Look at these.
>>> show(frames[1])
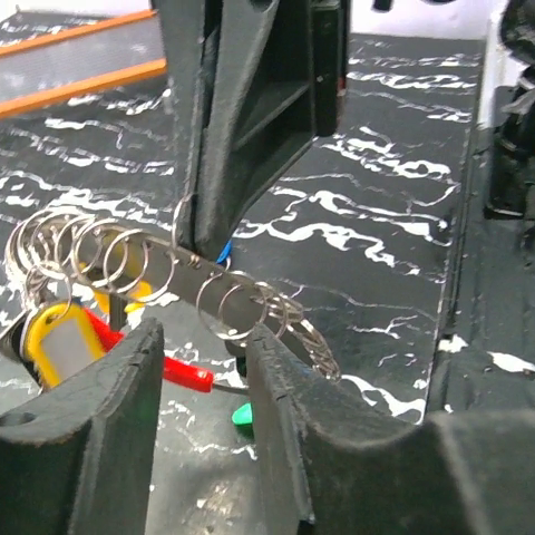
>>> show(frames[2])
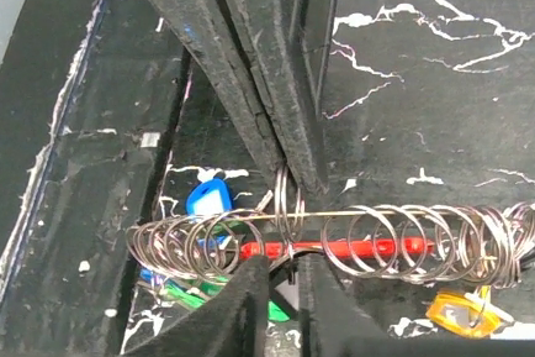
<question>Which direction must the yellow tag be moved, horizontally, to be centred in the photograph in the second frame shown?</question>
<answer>left</answer>
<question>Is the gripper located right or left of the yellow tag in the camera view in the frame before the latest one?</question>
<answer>right</answer>
